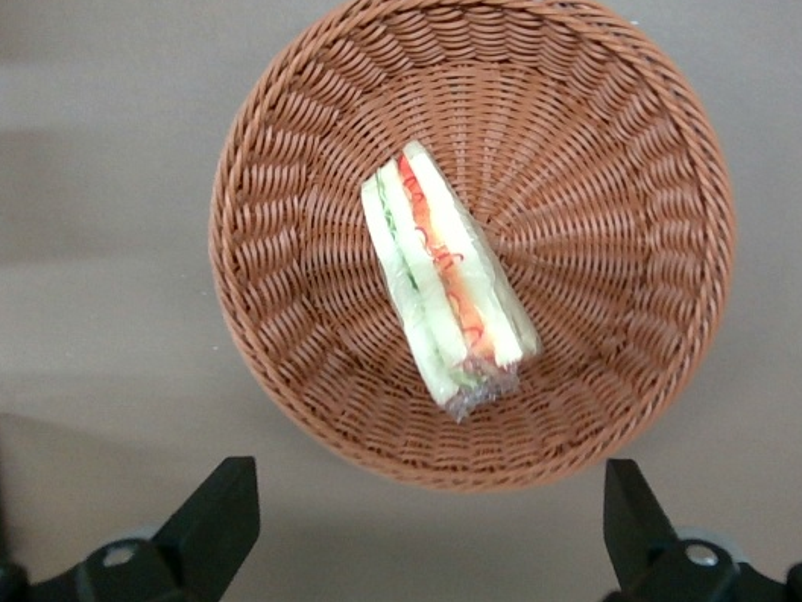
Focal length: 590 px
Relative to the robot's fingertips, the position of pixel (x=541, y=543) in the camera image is lower.
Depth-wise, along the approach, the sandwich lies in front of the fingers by 5.4 in.
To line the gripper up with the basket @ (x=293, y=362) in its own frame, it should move 4.0 in to the left and 1.3 in down.
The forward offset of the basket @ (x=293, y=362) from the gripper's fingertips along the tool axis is 7.9 in.
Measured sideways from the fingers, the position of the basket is 4.0 in to the left.
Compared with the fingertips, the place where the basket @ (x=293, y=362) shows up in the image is higher.
